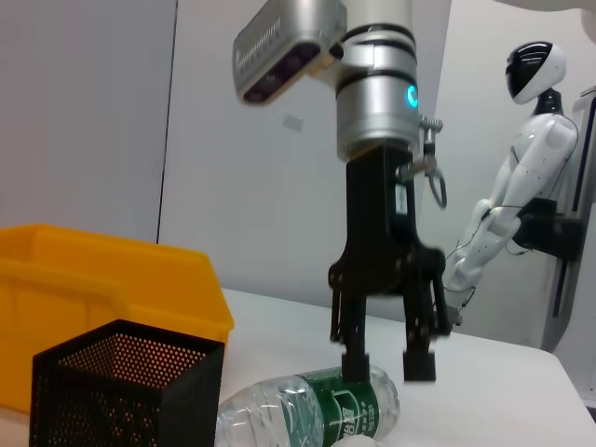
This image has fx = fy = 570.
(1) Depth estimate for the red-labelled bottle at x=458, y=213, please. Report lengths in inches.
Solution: Red-labelled bottle not found.
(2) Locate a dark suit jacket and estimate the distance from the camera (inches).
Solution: Not visible.
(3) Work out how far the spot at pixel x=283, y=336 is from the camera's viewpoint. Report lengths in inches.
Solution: About 26.7 inches.
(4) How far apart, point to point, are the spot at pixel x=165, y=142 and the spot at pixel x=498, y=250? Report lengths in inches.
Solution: About 52.2 inches.
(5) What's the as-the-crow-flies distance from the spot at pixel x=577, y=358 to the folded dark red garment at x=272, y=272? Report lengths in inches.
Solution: No folded dark red garment visible.
